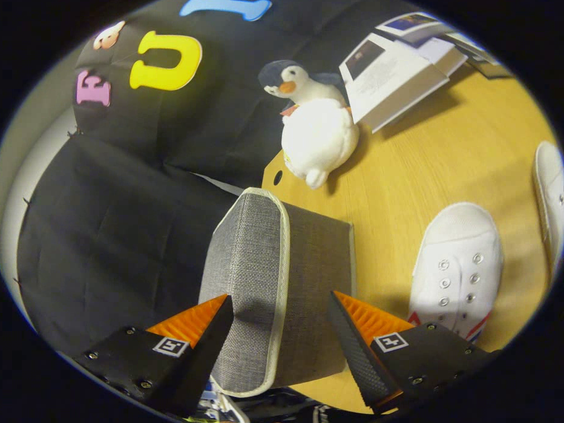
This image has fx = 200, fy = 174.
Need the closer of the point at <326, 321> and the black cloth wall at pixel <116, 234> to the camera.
The point at <326, 321>.

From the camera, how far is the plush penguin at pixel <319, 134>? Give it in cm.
29.7 cm.

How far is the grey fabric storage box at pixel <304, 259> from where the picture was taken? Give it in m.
0.206 m.

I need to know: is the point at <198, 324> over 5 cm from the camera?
Yes.

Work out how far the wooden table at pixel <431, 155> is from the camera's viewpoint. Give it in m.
0.192 m.

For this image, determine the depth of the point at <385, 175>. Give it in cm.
26.1 cm.

